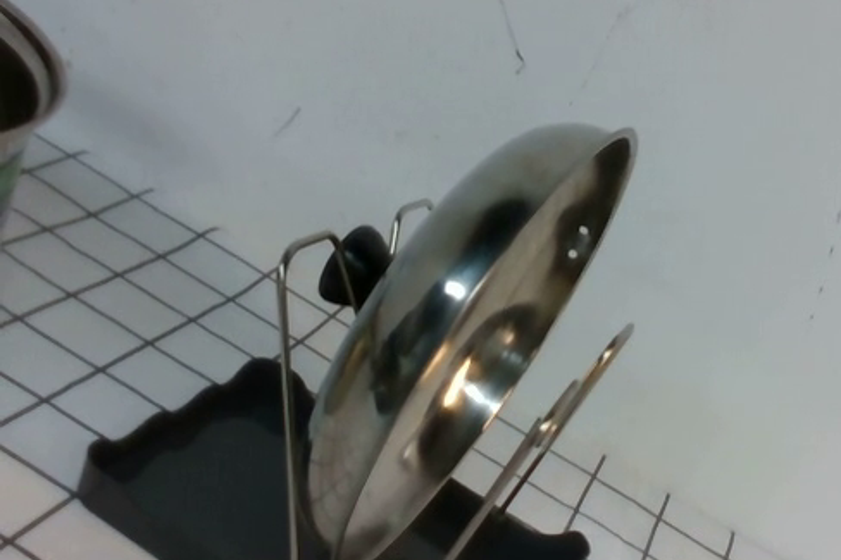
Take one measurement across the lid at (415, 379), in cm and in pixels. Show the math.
Real size ≈ 18.5 cm
Edges: (316, 529), (585, 126)
Size in the image = √((585 − 316)² + (529 − 126)²) = 485 px
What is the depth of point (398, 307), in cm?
35.0
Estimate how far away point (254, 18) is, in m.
0.631
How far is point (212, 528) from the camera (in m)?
0.475
